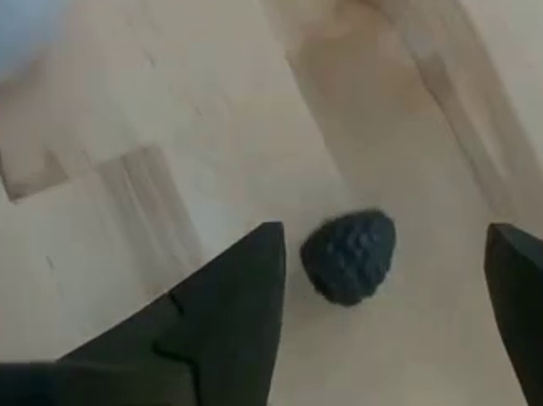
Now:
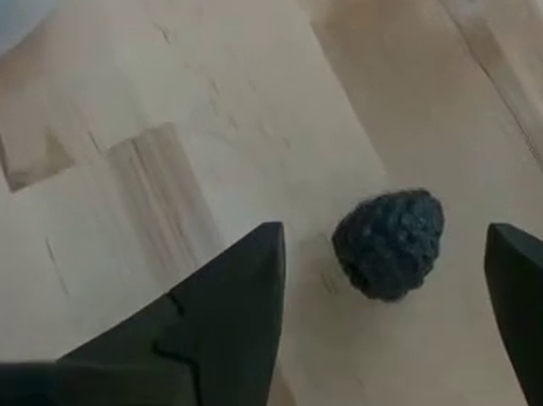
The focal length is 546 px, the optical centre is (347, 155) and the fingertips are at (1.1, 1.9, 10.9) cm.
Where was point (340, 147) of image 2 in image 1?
[307, 169]
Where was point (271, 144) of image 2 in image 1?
[248, 165]
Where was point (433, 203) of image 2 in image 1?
[387, 222]
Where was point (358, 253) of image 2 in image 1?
[322, 265]
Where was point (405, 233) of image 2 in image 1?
[361, 250]
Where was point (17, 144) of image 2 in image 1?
[16, 159]
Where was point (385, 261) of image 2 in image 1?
[345, 273]
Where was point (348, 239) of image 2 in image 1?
[313, 254]
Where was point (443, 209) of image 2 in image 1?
[395, 227]
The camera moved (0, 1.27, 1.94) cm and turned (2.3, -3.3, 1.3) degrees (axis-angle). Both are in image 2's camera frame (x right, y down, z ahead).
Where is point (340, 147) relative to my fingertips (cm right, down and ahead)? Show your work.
Same point in image 1: (307, 169)
Lens distortion: small
Without the rotation = (307, 169) rotated by (-2.3, 3.3, -1.3) degrees = (339, 191)
Shift in y = 191 − 147 = 44 px
Pixels from centre = 191 − 155 = 36 px
Depth = (focal length × move down − pixels from centre × move ahead) ÷ shift = (546 × 1.27 − 36 × 1.94) ÷ 44 = (693.42 − 69.84) ÷ 44 = 623.58 ÷ 44 = 14.2 cm
Right of the camera = (x − centre x) × depth ÷ focal length = (340 − 347) × 14.2 ÷ 546 = -0.2 cm
Down from the camera = (y − centre y) × depth ÷ focal length = (147 − 155) × 14.2 ÷ 546 = -0.2 cm
Offset = (right, down, depth) − fingertips = (-0.2, -0.2, 14.2) − (1.1, 1.9, 10.9) = (-1.3, -2.1, 3.3) cm
Between the fingers? no
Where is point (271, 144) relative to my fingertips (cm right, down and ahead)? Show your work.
Same point in image 1: (248, 165)
Lens distortion: small
Without the rotation = (248, 165) rotated by (-2.3, 3.3, -1.3) degrees = (281, 189)
Shift in y = 189 − 144 = 45 px
Pixels from centre = 189 − 155 = 34 px
Depth = (focal length × move down − pixels from centre × move ahead) ÷ shift = (546 × 1.27 − 34 × 1.94) ÷ 45 = (693.42 − 65.96) ÷ 45 = 627.46 ÷ 45 = 13.9 cm
Right of the camera = (x − centre x) × depth ÷ focal length = (271 − 347) × 13.9 ÷ 546 = -1.9 cm
Down from the camera = (y − centre y) × depth ÷ focal length = (144 − 155) × 13.9 ÷ 546 = -0.3 cm
Offset = (right, down, depth) − fingertips = (-1.9, -0.3, 13.9) − (1.1, 1.9, 10.9) = (-3.0, -2.2, 3.0) cm
Between the fingers? no
